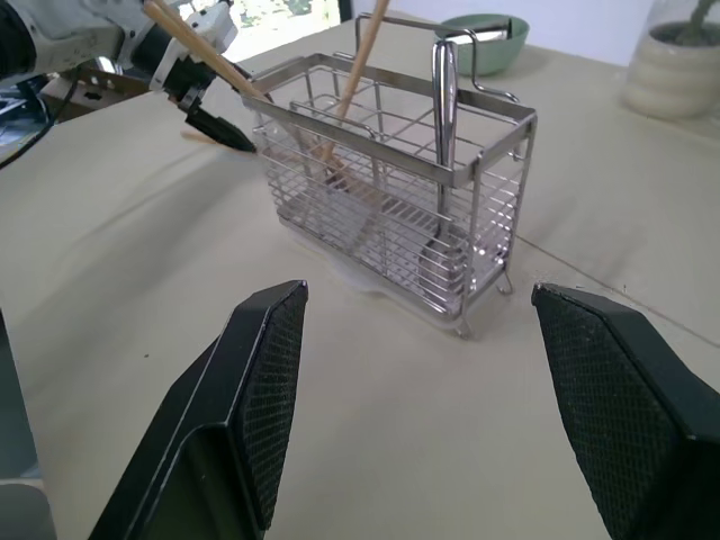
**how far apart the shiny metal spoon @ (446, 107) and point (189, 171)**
Somewhere around 35.7 cm.

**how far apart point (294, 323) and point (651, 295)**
Somewhere around 32.6 cm.

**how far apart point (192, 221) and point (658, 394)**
Somewhere around 45.2 cm.

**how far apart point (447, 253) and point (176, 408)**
Somewhere around 25.3 cm.

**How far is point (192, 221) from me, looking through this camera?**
I'd estimate 45.5 cm.

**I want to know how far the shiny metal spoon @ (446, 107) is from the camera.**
Roughly 27.6 cm from the viewpoint.

